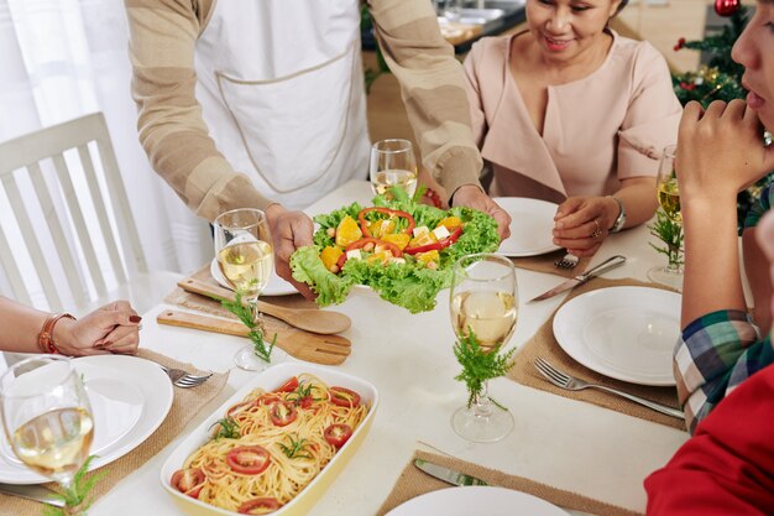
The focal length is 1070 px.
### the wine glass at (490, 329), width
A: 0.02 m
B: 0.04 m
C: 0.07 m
C: 0.07 m

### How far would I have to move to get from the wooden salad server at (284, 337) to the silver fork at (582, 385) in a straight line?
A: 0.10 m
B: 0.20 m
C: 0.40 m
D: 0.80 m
C: 0.40 m

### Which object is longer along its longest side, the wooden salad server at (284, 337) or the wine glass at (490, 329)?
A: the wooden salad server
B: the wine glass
A: the wooden salad server

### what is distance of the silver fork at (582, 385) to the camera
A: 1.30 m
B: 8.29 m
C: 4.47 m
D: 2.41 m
A: 1.30 m

